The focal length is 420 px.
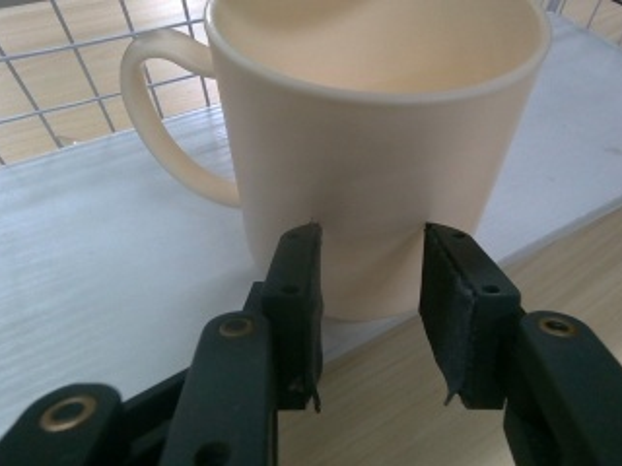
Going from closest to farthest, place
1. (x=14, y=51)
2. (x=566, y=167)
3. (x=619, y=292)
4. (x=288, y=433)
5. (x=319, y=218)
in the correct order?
(x=319, y=218) < (x=288, y=433) < (x=619, y=292) < (x=566, y=167) < (x=14, y=51)

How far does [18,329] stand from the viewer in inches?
5.94

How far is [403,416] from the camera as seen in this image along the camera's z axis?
14.3 cm

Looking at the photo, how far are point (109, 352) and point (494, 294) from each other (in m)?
0.13

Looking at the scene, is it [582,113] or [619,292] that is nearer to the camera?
[619,292]

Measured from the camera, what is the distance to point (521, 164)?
200mm

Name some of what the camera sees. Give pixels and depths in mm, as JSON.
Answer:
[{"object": "cream ceramic mug", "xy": [368, 146], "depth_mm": 80}]

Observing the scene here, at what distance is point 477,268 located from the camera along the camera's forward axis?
0.08 meters

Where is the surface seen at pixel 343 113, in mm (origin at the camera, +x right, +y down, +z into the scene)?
(6, -21, 75)

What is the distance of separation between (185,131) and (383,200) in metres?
0.16

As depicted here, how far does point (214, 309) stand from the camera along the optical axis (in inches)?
6.06

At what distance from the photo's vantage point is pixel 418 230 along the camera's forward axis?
0.10m

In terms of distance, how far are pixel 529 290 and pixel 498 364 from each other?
0.12 meters

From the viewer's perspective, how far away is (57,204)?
18.8 centimetres

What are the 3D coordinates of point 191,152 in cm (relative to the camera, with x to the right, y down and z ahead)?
(-5.8, -3.9, 20.8)

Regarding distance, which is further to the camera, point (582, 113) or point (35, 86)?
point (35, 86)

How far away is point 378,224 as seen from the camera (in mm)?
98
